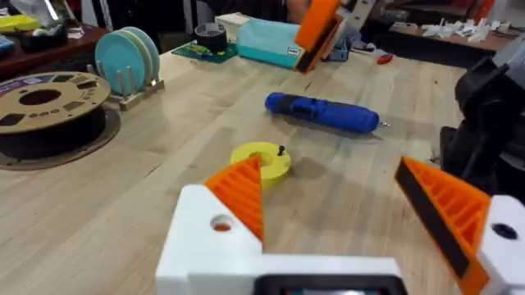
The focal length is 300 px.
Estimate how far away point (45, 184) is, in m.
0.399
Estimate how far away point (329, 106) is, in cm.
52.5
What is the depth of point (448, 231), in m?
0.176
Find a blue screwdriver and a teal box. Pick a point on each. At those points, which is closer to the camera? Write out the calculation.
Blue screwdriver: pixel (347, 117), depth ~ 51.1 cm
Teal box: pixel (267, 45), depth ~ 77.6 cm
Comparison: 51.1 < 77.6
Answer: blue screwdriver
